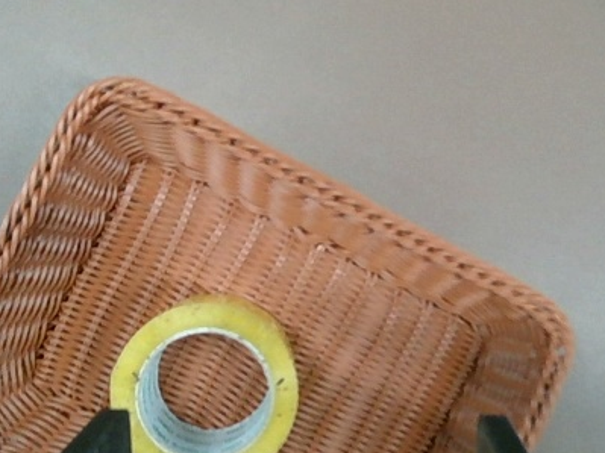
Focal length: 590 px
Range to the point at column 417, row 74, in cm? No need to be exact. It's roughly 42 cm from the lens.
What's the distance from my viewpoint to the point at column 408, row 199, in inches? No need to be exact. The camera is 17 in from the point at column 408, row 199.
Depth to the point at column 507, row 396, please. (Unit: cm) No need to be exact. It's 38 cm away.
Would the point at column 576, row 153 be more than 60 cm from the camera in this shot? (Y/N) N.
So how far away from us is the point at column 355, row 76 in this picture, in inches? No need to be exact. I'd estimate 17 in.
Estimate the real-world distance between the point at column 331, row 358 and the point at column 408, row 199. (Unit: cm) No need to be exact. It comes to 13 cm.
